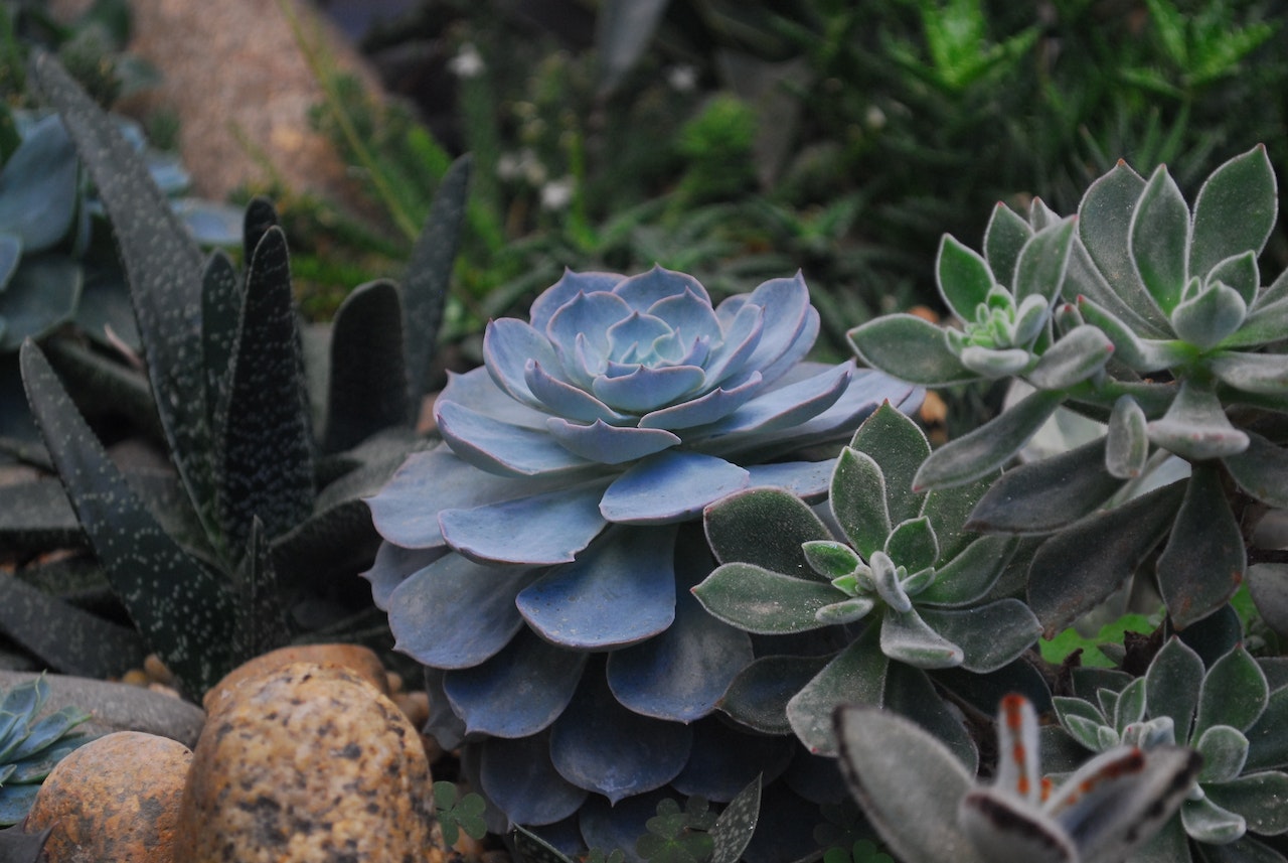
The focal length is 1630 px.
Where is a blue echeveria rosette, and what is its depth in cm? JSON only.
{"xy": [603, 531], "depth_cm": 44.4}
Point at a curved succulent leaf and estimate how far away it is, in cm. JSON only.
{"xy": [1200, 552], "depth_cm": 38.1}
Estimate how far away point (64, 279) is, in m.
0.63
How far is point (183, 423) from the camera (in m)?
0.56
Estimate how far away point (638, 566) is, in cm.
43.1
